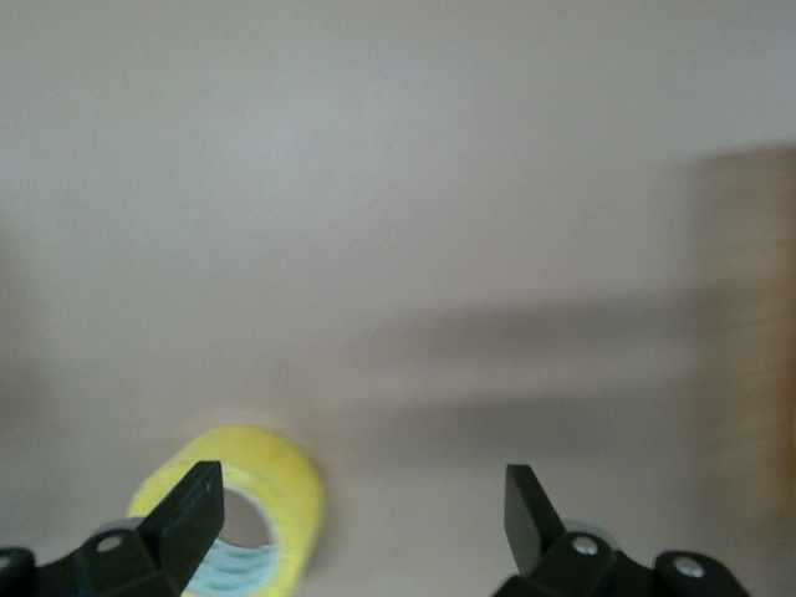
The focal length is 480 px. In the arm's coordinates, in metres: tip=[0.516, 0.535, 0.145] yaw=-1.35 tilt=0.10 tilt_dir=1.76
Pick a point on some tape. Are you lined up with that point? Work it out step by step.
Tape: at (266, 469)
Going straight down, the gripper lands at: (406, 364)
Offset right in the image ≈ -0.079 m
Offset up in the image ≈ -0.052 m
Image right, in the arm's axes = (cos(yaw), sin(yaw)) = (cos(-1.35), sin(-1.35)) = (0.219, -0.976)
Image up, in the arm's axes = (-sin(yaw), cos(yaw)) = (0.976, 0.219)
Move = offset right * image right + offset up * image up = -0.079 * (0.219, -0.976) + (-0.052) * (0.976, 0.219) = (-0.068, 0.066) m
New position = tip + move = (0.516, 0.535) + (-0.068, 0.066) = (0.448, 0.601) m
Distance to move = sqrt((-0.068)^2 + 0.066^2) = 0.095 m
Lined up (within 0.02 m)? 0.095 >= 0.02, so no
